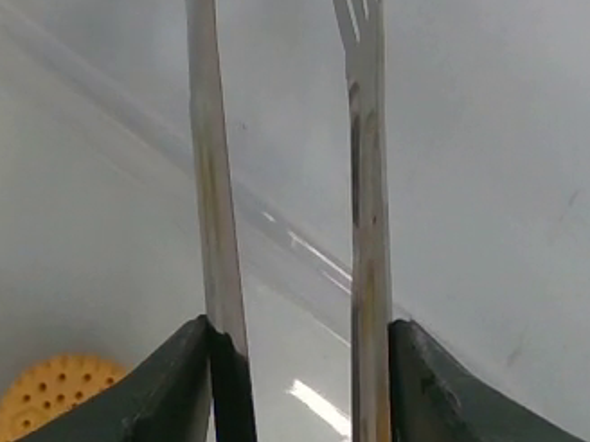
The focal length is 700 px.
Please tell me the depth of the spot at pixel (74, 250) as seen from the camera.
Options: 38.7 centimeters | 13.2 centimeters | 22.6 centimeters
22.6 centimeters

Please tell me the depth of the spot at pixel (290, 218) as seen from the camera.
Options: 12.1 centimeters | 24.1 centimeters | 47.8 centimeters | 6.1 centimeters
24.1 centimeters

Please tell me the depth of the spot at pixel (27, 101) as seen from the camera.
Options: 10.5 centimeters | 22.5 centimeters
22.5 centimeters

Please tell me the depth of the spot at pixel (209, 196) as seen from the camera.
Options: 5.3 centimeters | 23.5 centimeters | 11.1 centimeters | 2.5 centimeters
23.5 centimeters

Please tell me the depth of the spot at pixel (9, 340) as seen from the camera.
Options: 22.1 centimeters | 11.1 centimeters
22.1 centimeters

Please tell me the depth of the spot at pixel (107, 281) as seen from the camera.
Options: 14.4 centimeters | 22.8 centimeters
22.8 centimeters

